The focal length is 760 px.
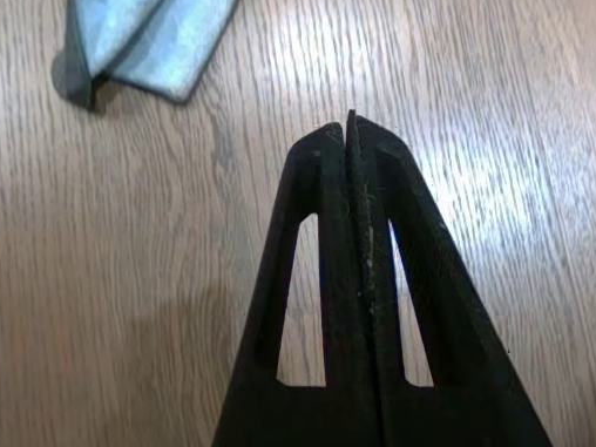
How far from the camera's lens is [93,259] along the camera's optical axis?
2.057ft

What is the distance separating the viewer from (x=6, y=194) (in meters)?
0.632

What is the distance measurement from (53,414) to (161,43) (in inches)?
12.41

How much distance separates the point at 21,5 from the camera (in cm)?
64.0

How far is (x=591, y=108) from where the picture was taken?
61.5 centimetres

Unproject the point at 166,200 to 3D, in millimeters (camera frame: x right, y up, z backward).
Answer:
(-111, 21, -627)

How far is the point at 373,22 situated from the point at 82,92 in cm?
24.8

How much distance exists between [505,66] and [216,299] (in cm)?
30.5

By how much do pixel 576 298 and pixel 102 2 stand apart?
439mm

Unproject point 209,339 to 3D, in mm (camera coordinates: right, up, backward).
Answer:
(-74, -92, -620)

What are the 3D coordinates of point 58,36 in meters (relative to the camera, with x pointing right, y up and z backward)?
(-0.208, 0.162, -0.637)

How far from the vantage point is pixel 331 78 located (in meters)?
0.626

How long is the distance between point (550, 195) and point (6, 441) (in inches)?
19.14

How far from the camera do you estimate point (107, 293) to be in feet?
2.050

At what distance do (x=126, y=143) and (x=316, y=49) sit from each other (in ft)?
0.584

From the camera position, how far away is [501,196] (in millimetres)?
616

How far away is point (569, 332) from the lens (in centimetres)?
60.6

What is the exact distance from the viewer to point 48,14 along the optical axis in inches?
25.15
